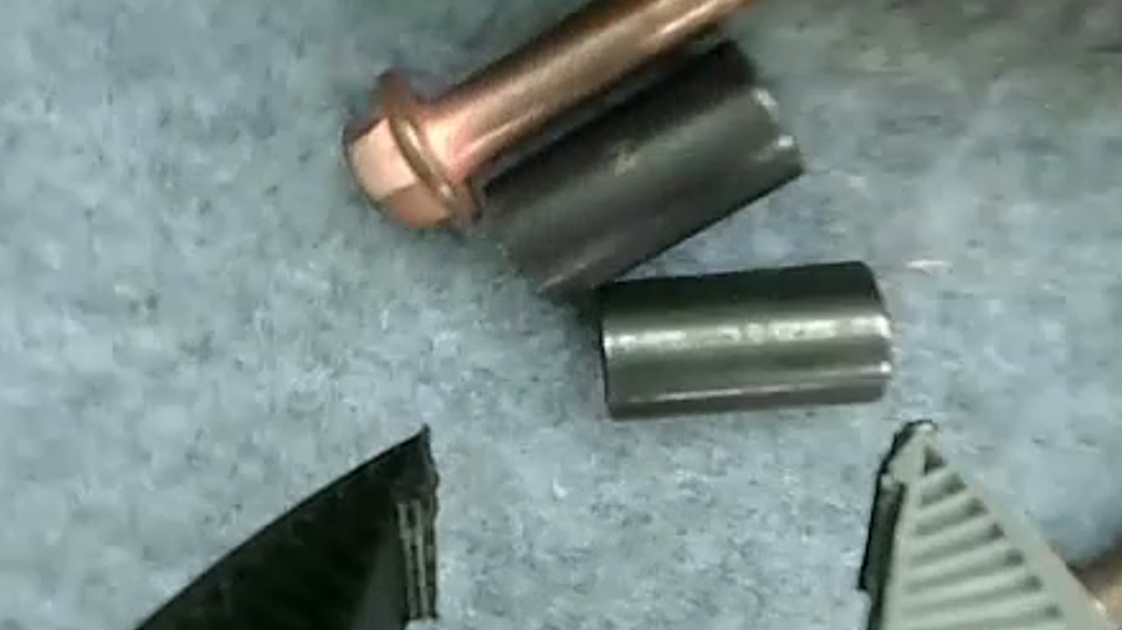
The distance between the lens and the bolt is 5.1 inches.
A straight line from the bolt located at (662, 16) to the loose sleeve located at (741, 339) would be 1.6 inches long.
Tip to tip, the loose sleeve measures about 1.4 inches.
The width of the loose sleeve is 0.7 inches.
